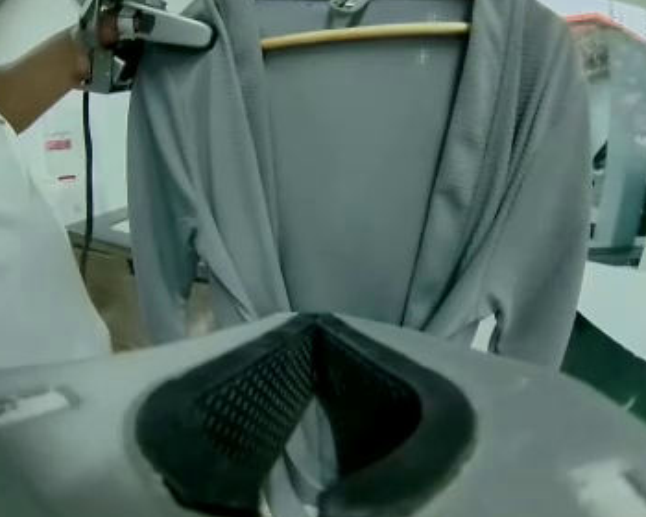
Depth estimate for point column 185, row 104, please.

It's 0.224 metres away.

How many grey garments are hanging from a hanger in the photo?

One garment

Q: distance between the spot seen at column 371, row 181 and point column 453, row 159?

About 0.071 metres, straight-line.

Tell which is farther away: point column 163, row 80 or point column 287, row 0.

Probably point column 163, row 80.

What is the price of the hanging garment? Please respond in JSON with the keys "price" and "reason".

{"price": null, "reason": "The price of the garment cannot be determined from the photo."}

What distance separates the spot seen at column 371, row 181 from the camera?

About 0.233 metres from the camera.

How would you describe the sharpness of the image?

The image is somewhat soft and lacks fine detail.

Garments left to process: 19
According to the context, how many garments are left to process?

19 garments

